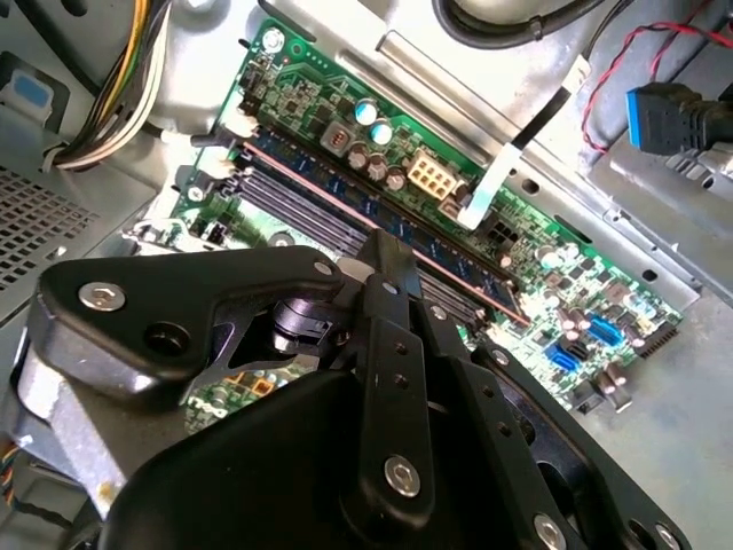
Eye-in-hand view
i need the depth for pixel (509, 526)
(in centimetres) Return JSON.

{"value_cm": 6.2}

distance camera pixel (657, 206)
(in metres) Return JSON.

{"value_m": 0.161}

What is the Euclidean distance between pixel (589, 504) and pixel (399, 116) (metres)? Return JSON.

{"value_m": 0.148}

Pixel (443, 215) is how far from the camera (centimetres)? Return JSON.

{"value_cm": 20.4}

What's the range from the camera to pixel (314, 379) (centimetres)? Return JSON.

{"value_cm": 8.3}

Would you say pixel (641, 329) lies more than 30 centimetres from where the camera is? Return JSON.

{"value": false}

